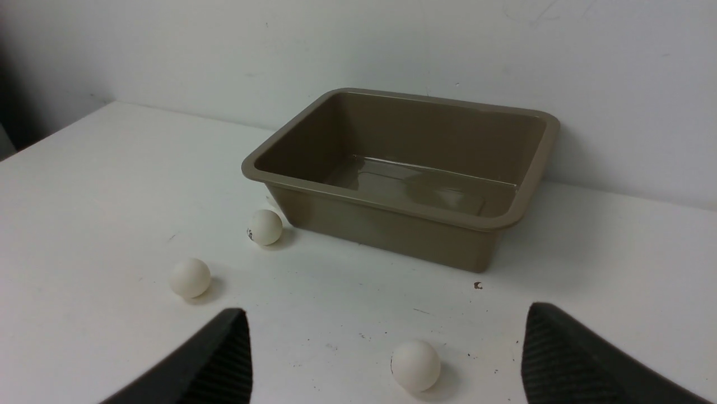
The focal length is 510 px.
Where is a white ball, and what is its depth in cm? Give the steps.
Location: (414, 359)
Edge pixels: (397, 347), (433, 383)
Span in pixels = √((433 - 397)² + (383 - 347)²) = 51 px
Real span ≈ 4.0 cm
Distance from the camera = focal length × real span / span in pixels = 510 × 4.0 / 51 = 40.0 cm
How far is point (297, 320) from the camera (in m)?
0.491
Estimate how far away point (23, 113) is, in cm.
114.1
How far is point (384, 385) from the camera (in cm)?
42.7
